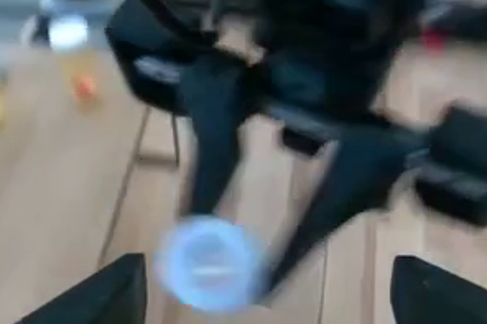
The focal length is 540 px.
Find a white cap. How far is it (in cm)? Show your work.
Location: (209, 259)
Edges: (158, 265), (260, 265)
Span in pixels = 260 − 158 = 102 px
Actual span ≈ 3.7 cm
Distance from the camera = focal length × actual span / span in pixels = 540 × 3.7 / 102 = 19.6 cm
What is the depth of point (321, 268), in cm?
47.6
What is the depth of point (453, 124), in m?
0.200
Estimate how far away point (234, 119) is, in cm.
22.5
